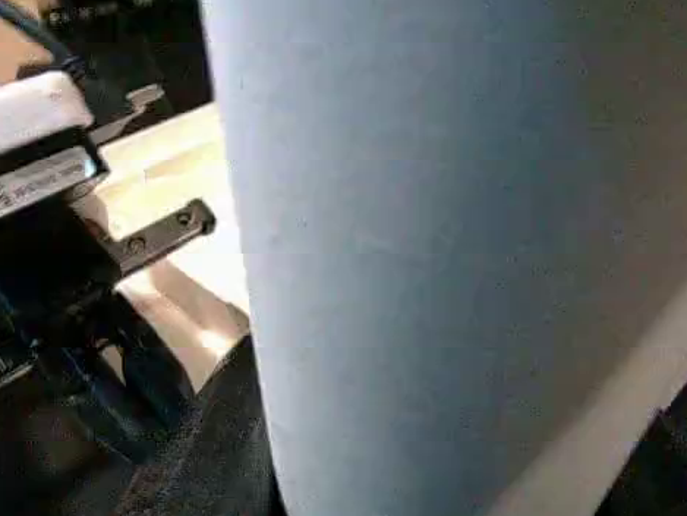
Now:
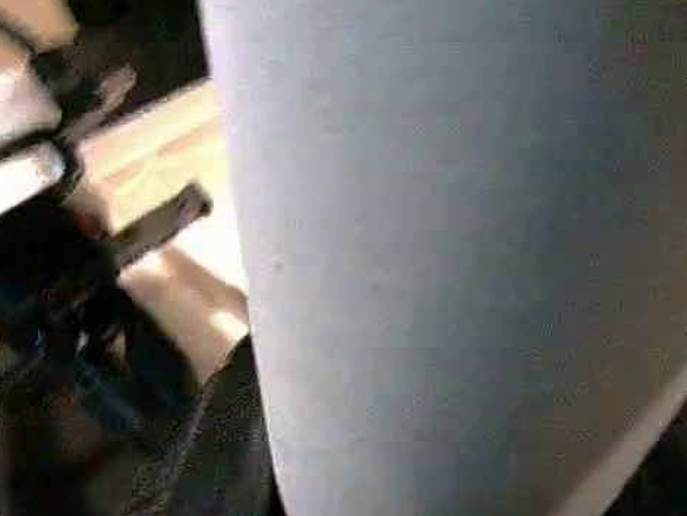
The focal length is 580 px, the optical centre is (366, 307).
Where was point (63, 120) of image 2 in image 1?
[95, 122]
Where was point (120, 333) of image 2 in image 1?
[112, 344]
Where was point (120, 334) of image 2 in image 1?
[112, 345]
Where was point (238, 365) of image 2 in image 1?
on the gripper
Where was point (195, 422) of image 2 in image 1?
on the gripper
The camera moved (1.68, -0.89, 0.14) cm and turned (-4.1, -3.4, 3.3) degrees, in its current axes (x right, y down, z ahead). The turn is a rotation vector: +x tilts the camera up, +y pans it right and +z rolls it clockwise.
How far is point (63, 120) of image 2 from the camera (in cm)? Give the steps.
In image 1: (95, 122)
Lens distortion: small
Without the rotation = (95, 122) rotated by (4.1, 3.4, -3.3) degrees = (119, 96)
Parallax in x = 119 − 63 = 56 px
Pixels from centre = 119 − 366 = -247 px
Depth = (focal length × move right − pixels from centre × move ahead) ÷ parallax = (580 × 1.68 − (-247) × 0.14) ÷ 56 = (974.4 − (-34.58)) ÷ 56 = 1008.98 ÷ 56 = 18.0 cm
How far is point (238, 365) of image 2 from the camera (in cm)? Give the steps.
In image 1: it moves with the camera, so can't triangulate
Estimated depth ≈ 8.8 cm
